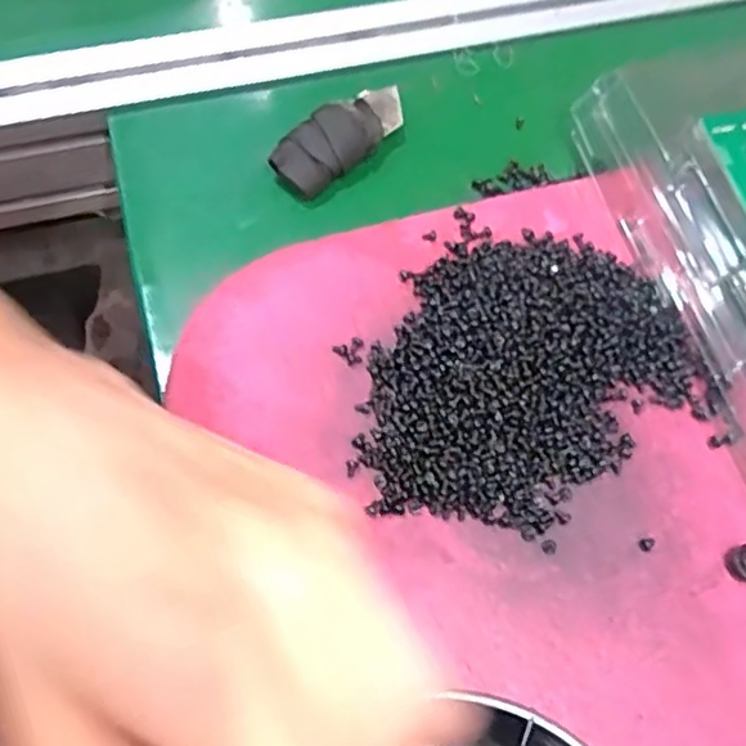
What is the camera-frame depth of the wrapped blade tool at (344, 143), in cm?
35.3
